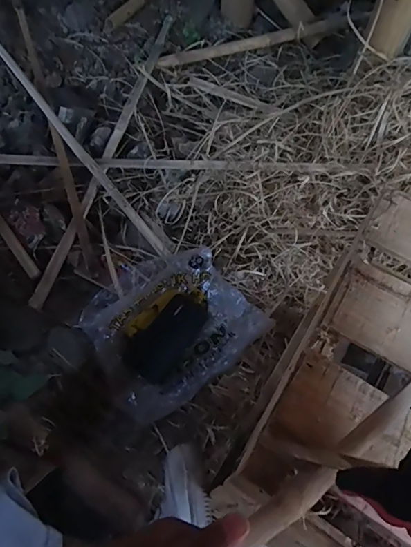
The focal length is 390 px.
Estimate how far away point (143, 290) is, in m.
0.69
